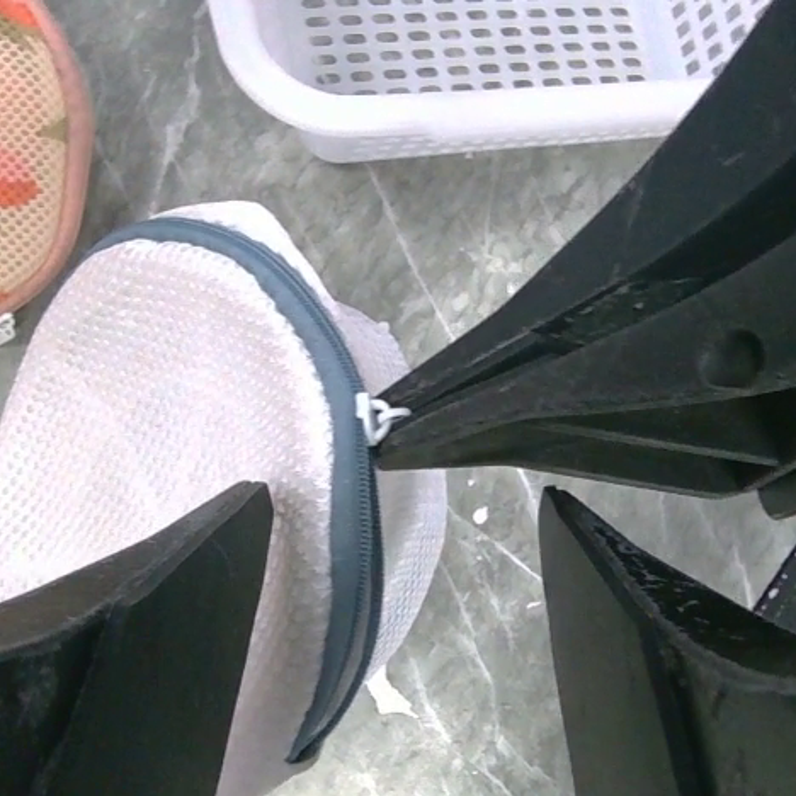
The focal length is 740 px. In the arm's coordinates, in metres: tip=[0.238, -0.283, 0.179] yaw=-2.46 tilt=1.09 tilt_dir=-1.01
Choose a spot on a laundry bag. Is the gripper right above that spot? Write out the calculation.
Laundry bag: at (203, 375)
Going straight down, the gripper lands at: (325, 525)
Gap right in the image ≈ -0.043 m
Gap up in the image ≈ 0.027 m
Image right, in the arm's axes = (cos(yaw), sin(yaw)) = (cos(-2.46), sin(-2.46)) = (-0.777, -0.630)
Image up, in the arm's axes = (-sin(yaw), cos(yaw)) = (0.630, -0.777)
Move = gap right * image right + gap up * image up = -0.043 * (-0.777, -0.630) + 0.027 * (0.630, -0.777) = (0.050, 0.006) m
Target = tip + move = (0.238, -0.283) + (0.050, 0.006) = (0.288, -0.277) m
Length of the move = sqrt(0.050^2 + 0.006^2) = 0.050 m
Lined up (within 0.02 m)? 0.050 >= 0.02, so no
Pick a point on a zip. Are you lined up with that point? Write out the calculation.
Zip: at (358, 582)
Going straight down, the gripper lands at: (325, 525)
Gap right in the image ≈ -0.010 m (measured parallel to the ground, though from here the point appears right of the landing spot)
Gap up in the image ≈ -0.017 m
Image right, in the arm's axes = (cos(yaw), sin(yaw)) = (cos(-2.46), sin(-2.46)) = (-0.777, -0.630)
Image up, in the arm's axes = (-sin(yaw), cos(yaw)) = (0.630, -0.777)
Move = gap right * image right + gap up * image up = -0.010 * (-0.777, -0.630) + (-0.017) * (0.630, -0.777) = (-0.003, 0.020) m
Target = tip + move = (0.238, -0.283) + (-0.003, 0.020) = (0.235, -0.263) m
Length of the move = sqrt((-0.003)^2 + 0.020^2) = 0.02022 m
Lined up (within 0.02 m)? 0.02022 >= 0.02, so no
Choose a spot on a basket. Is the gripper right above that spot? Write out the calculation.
Basket: at (397, 77)
Going straight down, the gripper lands at: (325, 525)
Gap right in the image ≈ 0.024 m
Gap up in the image ≈ 0.210 m
Image right, in the arm's axes = (cos(yaw), sin(yaw)) = (cos(-2.46), sin(-2.46)) = (-0.777, -0.630)
Image up, in the arm's axes = (-sin(yaw), cos(yaw)) = (0.630, -0.777)
Move = gap right * image right + gap up * image up = 0.024 * (-0.777, -0.630) + 0.210 * (0.630, -0.777) = (0.114, -0.178) m
Target = tip + move = (0.238, -0.283) + (0.114, -0.178) = (0.352, -0.461) m
Length of the move = sqrt(0.114^2 + (-0.178)^2) = 0.211 m
Lined up (within 0.02 m)? 0.211 >= 0.02, so no
